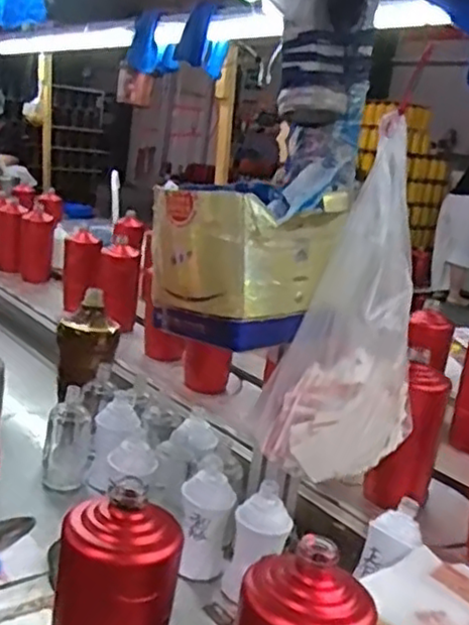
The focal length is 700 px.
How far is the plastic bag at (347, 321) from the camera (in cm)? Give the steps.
Edges: (405, 118), (259, 447)
True size ≈ 34.1 cm
Size in pixels = sqrt((405 - 259)^2 + (447 - 118)^2) = 360 px
Depth = focal length * true size / size in pixels = 700 * 34.1 / 360 = 66.3 cm
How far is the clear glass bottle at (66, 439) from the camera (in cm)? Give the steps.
Edges: (76, 385), (58, 492)
True size ≈ 13.4 cm
Size in pixels = sqrt((76 - 58)^2 + (492 - 385)^2) = 109 px
Depth = focal length * true size / size in pixels = 700 * 13.4 / 109 = 86.1 cm
